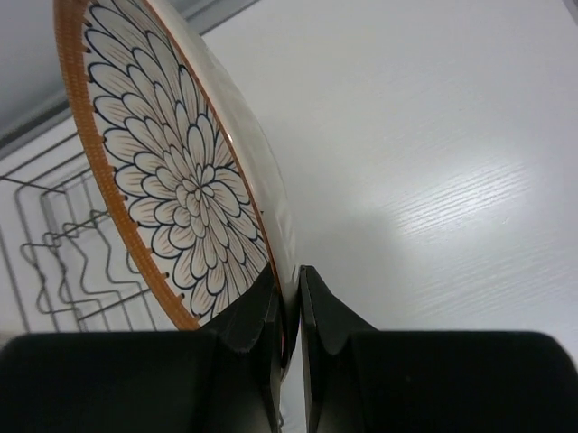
### Point (313, 56) and point (284, 314): distance?
[a] 36.9 cm [b] 77.1 cm
[a] 36.9 cm

### Estimate how far from the lens point (463, 52) is.
[a] 18.9 cm [b] 36.9 cm
[b] 36.9 cm

### closest to cam between point (313, 56) and point (40, 123)?
[a] point (313, 56) [b] point (40, 123)
[a] point (313, 56)

### Which is farther away in this picture, point (51, 135) or point (284, 314)?
[a] point (51, 135) [b] point (284, 314)
[a] point (51, 135)

### Depth reading at point (110, 134)?
[a] 11.1 cm [b] 20.5 cm [c] 6.0 cm
[b] 20.5 cm

### Estimate how far from the lens point (132, 244) is.
[a] 23.5 cm [b] 10.8 cm
[a] 23.5 cm

### How far is point (110, 134) to point (132, 244)?
[a] 7.2 cm [b] 34.3 cm [c] 15.7 cm
[a] 7.2 cm

